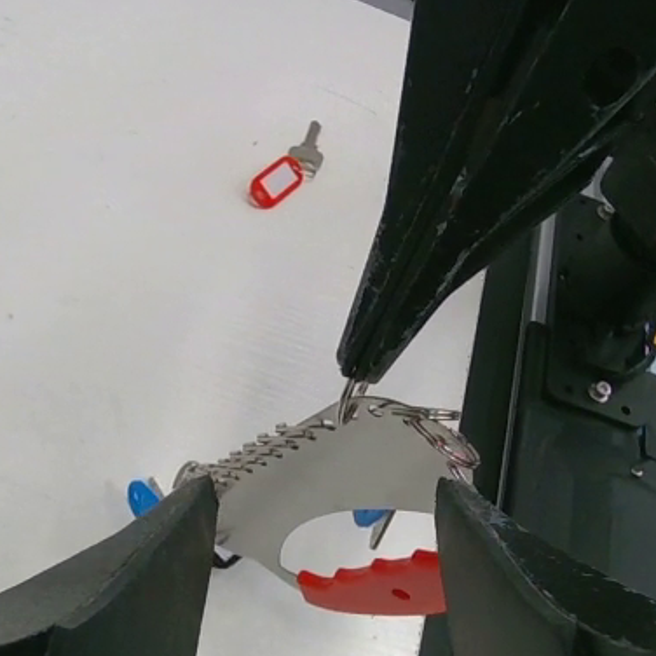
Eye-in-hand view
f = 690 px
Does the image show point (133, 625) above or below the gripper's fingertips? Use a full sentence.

In the image, point (133, 625) is below the gripper's fingertips.

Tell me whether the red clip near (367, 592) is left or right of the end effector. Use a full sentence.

Relative to the gripper, the red clip near (367, 592) is on the right.

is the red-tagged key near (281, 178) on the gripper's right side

No.

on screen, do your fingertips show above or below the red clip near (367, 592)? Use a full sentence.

The fingertips appear above the red clip near (367, 592) in the image.

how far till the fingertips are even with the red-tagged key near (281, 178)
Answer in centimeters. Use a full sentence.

Along the gripper's pointing direction, the red-tagged key near (281, 178) lies ahead of the fingertips by 33.5 centimetres.

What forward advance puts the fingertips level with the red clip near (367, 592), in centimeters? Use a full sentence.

Measured along the approach axis, the fingertips are short of the red clip near (367, 592) by 3.2 centimetres.

